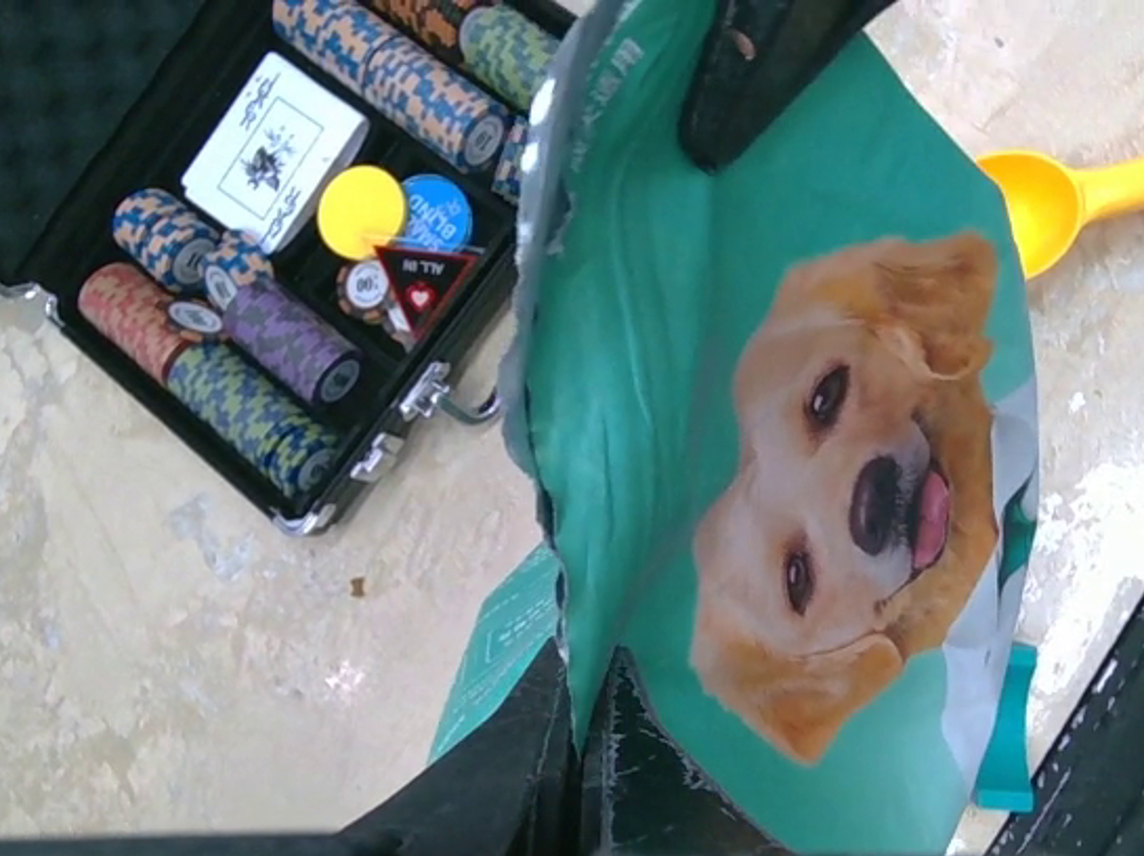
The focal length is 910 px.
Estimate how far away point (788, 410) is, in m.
0.167
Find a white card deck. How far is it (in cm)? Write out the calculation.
Pixel: (278, 154)
Edge pixels: (224, 225), (323, 87)
Span in the image = √((323 - 224)² + (225 - 87)²) = 170 px
Physical span ≈ 9.2 cm
Distance = focal length × physical span / span in the image = 910 × 9.2 / 170 = 49.2 cm
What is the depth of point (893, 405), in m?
0.184
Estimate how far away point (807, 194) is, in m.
0.151
